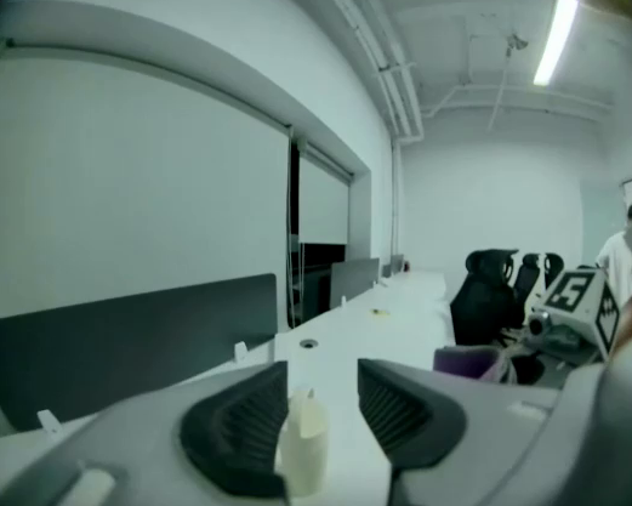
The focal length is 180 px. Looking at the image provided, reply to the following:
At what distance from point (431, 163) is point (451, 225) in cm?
97.6

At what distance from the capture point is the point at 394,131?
2.29m

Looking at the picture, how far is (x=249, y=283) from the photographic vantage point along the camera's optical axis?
51.3cm

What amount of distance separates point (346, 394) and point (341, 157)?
1421 millimetres

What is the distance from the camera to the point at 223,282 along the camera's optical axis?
17.62 inches

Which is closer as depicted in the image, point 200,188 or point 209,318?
point 209,318

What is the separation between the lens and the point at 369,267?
1.33 meters

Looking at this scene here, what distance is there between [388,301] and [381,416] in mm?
1142

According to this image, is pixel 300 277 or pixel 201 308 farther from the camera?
pixel 300 277

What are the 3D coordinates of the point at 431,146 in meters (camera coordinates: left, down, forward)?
(-1.737, -1.669, 2.358)

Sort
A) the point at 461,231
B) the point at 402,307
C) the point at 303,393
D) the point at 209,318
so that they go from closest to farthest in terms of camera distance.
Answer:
1. the point at 303,393
2. the point at 209,318
3. the point at 402,307
4. the point at 461,231

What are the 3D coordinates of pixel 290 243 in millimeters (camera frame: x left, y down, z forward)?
(135, -53, 969)

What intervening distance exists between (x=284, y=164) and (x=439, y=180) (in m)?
2.50

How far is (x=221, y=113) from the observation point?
0.59 meters

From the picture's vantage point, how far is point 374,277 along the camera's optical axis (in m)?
1.47

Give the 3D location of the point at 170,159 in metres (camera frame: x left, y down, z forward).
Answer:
(0.459, -0.310, 0.468)

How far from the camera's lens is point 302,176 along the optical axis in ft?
3.61

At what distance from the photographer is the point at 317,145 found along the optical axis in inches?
44.43

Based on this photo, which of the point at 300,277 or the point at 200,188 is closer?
the point at 200,188

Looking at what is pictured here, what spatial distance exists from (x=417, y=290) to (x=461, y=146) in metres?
2.44

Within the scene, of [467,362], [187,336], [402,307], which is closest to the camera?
[467,362]

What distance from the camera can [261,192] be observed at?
31.08 inches

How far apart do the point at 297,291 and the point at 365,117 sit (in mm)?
1686
